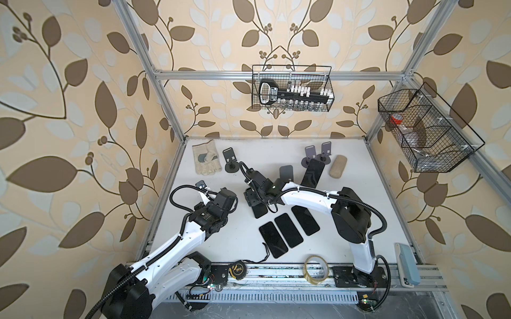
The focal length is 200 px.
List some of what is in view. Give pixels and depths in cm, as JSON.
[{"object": "phone with green case", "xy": [284, 222], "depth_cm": 88.9}, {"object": "phone with purple case", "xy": [271, 236], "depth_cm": 87.0}, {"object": "beige work glove", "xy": [205, 155], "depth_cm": 112.5}]
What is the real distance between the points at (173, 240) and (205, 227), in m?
0.090
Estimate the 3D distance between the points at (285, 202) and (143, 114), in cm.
74.6
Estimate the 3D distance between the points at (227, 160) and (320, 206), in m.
0.622
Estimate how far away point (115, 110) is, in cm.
73.2
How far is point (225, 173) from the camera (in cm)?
107.3
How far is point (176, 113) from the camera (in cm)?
112.8
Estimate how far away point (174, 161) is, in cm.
118.1
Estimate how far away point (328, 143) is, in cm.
104.3
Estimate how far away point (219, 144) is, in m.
1.222
